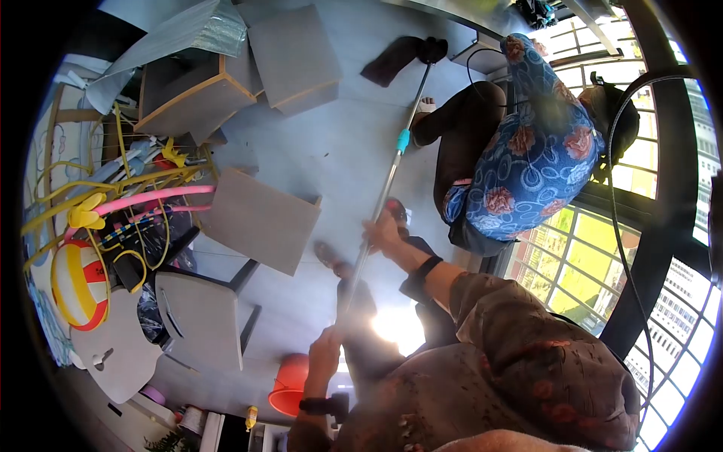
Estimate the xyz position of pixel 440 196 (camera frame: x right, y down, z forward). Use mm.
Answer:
(204, -101, 687)

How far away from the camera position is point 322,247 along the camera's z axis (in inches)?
42.22

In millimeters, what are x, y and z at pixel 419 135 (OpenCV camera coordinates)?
(191, -393, 908)

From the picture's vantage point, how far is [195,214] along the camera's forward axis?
0.844 m

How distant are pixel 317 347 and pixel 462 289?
30.5 cm

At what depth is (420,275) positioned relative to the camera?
1.380ft

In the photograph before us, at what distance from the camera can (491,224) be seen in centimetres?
61.5

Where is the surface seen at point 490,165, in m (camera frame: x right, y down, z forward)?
(0.309, -0.169, 0.542)

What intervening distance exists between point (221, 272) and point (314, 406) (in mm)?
911

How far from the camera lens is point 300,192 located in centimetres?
96.9

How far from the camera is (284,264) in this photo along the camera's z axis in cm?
71.4

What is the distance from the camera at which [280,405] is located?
0.894 m

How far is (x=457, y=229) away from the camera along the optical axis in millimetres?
699

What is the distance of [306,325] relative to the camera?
3.972ft
